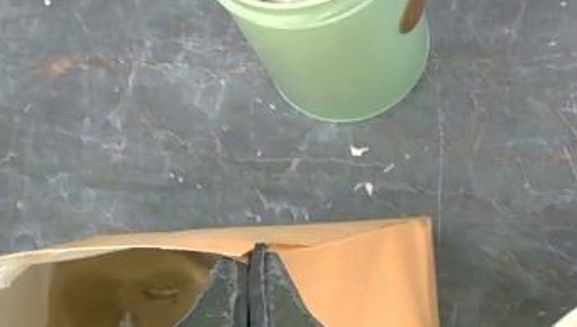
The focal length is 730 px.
the surface at (51, 104) range from camera (metres): 0.53
the surface at (434, 207) range from camera (metres): 0.45
the surface at (396, 190) distance from lens (metres): 0.45
the surface at (175, 219) range from camera (metres): 0.48
viewer distance to the surface at (252, 88) (metres): 0.49
the surface at (247, 61) distance from viewpoint (metres): 0.50
camera-to-surface at (450, 5) distance (metres): 0.48
